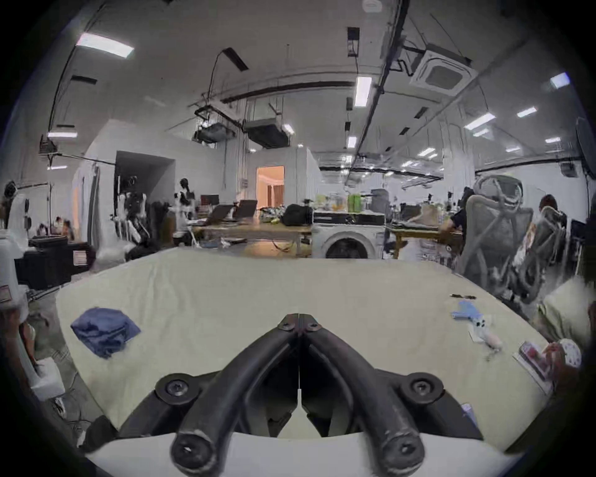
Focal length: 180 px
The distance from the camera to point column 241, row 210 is 1.59m.
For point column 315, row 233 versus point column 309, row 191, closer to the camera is point column 315, row 233.
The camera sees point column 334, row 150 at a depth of 7.55m.
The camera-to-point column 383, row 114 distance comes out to 5.79m.
